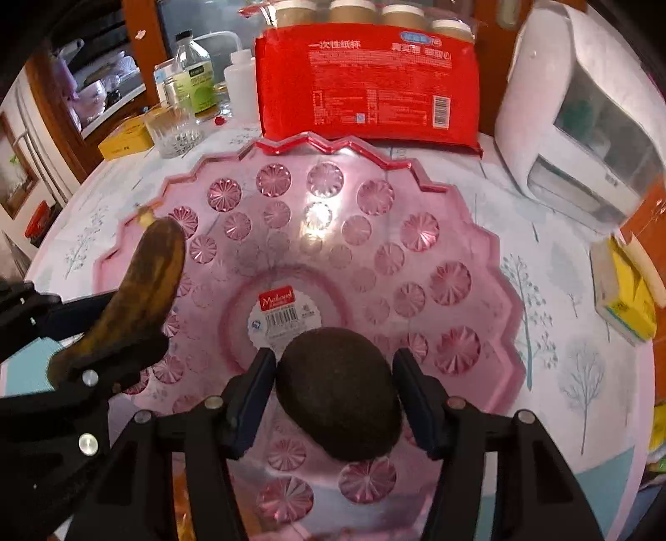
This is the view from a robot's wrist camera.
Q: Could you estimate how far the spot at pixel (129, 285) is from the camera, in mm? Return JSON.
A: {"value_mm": 91}
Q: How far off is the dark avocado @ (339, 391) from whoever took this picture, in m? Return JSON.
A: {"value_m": 0.087}
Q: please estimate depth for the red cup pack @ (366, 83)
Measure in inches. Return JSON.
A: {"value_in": 8.4}
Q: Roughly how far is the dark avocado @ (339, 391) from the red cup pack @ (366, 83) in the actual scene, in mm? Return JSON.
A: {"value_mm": 291}
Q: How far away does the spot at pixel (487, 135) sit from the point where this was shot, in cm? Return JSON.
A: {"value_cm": 32.9}
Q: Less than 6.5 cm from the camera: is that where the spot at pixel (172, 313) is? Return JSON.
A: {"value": false}
